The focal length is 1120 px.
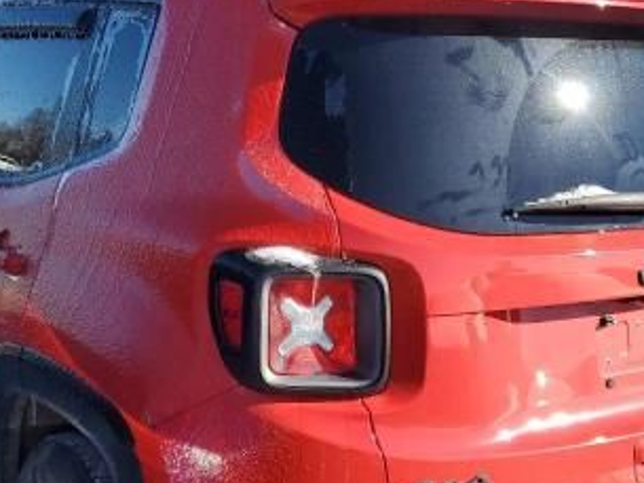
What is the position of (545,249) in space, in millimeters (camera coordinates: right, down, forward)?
(432, 17, 2168)

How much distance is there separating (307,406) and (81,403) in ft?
2.03

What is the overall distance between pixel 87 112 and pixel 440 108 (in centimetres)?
91

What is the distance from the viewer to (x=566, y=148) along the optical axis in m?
2.28

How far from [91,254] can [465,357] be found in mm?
852

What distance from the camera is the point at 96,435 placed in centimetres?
230

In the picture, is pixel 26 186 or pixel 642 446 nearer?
pixel 642 446

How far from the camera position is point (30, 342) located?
8.53 ft

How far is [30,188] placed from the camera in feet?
9.04

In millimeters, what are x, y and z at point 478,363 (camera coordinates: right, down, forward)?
(293, 230, 2092)

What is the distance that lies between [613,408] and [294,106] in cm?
89

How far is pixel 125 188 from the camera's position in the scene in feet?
7.70

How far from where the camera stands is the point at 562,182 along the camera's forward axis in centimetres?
225

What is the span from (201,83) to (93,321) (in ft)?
1.81

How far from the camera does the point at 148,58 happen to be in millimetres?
2436

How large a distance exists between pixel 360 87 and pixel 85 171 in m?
0.73

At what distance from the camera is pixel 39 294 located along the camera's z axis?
2584 millimetres

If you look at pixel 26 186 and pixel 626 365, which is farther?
pixel 26 186

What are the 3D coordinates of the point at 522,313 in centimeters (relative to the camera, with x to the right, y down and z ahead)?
(38, 14, 214)

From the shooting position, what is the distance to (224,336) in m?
2.03
